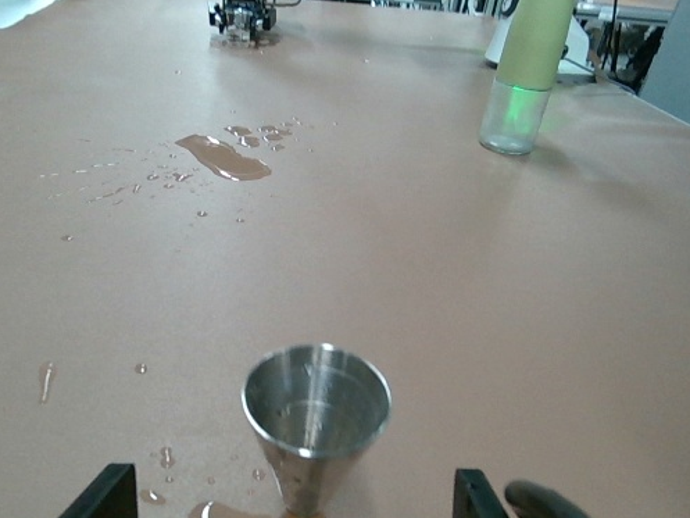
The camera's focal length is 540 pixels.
estimated depth of the steel jigger at <310, 472>:
160mm.
the spot at pixel <390, 175> depth (from camera):
619mm.
the spot at pixel <446, 335> / the steel jigger at <310, 472> distance:
246mm.
front-most of the spot at pixel <582, 196>, the spot at pixel <133, 217>:
The spot at pixel <133, 217>.
more remote of the spot at pixel <89, 157> and the spot at pixel <121, 377>:
The spot at pixel <89, 157>.
d(the spot at pixel <450, 422>, the spot at pixel <121, 377>):
202mm.
